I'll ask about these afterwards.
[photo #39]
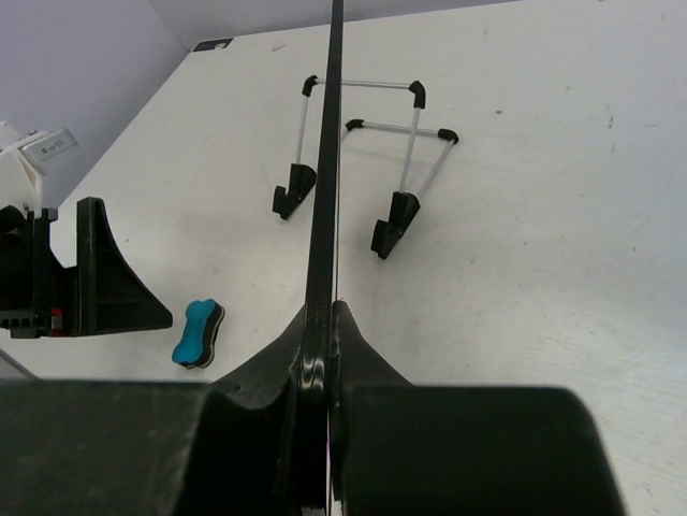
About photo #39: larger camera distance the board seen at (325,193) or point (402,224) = point (402,224)
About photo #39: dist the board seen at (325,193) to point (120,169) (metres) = 0.759
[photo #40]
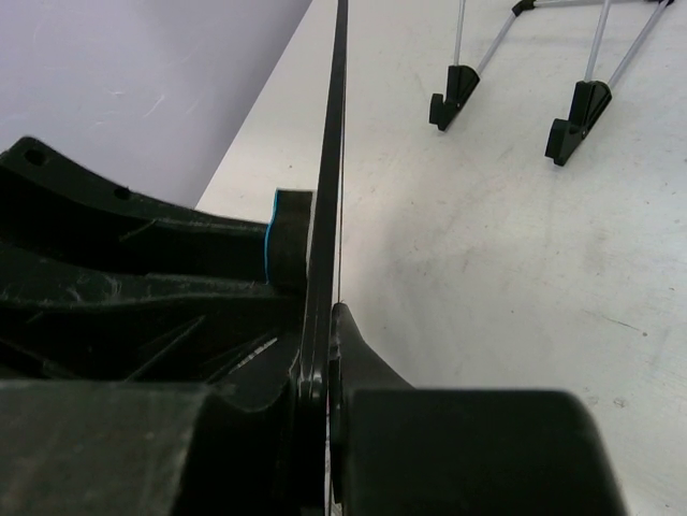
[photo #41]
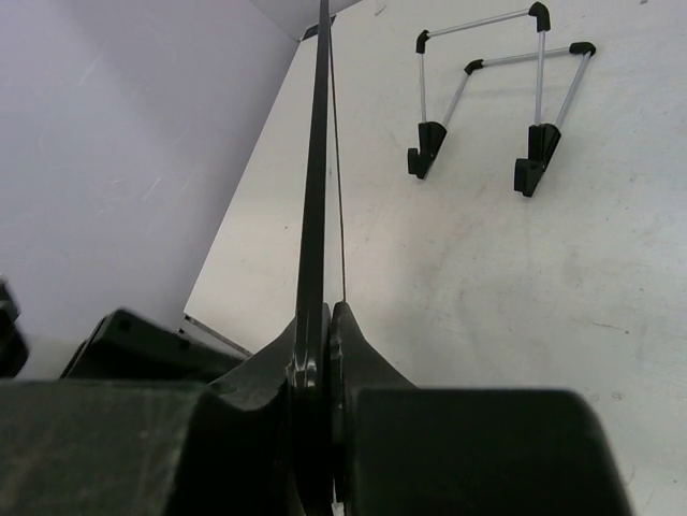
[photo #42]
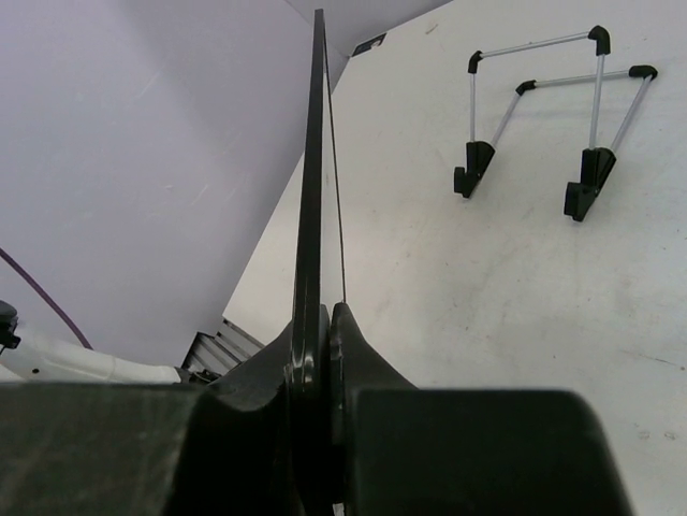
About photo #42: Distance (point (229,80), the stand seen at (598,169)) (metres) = 0.757
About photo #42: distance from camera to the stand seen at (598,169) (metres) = 0.389
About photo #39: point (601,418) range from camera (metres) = 0.283
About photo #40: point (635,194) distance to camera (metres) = 0.313
